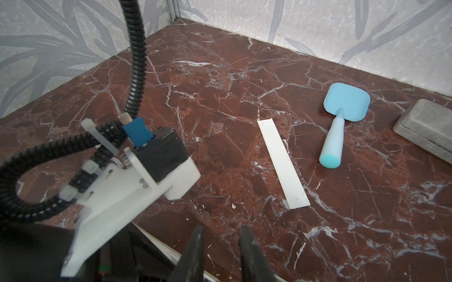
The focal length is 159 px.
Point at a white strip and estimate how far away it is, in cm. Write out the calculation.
Location: (284, 164)
Opposite edges: (262, 120), (300, 207)
Size in pixels = sqrt((300 - 262)**2 + (207 - 120)**2) = 95 px
Actual size ~ 14.8 cm
Depth = focal length * actual size / size in pixels = 159 * 14.8 / 95 = 24.8 cm
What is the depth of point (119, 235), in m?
0.116
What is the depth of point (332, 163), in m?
0.224
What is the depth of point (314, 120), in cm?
29.8
